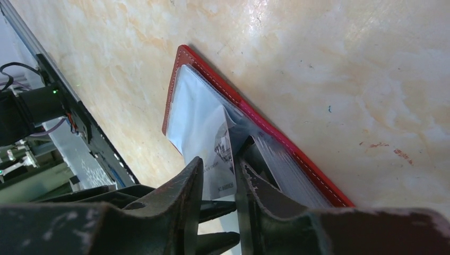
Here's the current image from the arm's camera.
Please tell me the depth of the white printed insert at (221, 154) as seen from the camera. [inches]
As far as I can tell, the white printed insert at (221, 154) is 5.7 inches from the camera.
